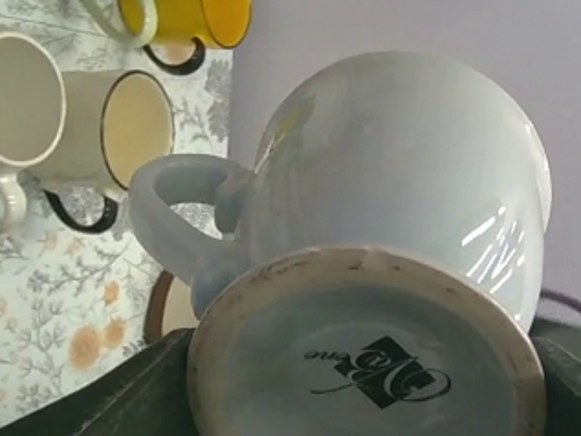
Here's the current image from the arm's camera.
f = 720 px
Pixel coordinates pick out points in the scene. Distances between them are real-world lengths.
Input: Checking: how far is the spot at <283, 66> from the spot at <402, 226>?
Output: It's about 74.2 cm.
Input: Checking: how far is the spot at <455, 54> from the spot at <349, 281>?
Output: It's about 70.1 cm.
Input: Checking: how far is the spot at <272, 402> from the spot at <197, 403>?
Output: It's about 1.4 cm.
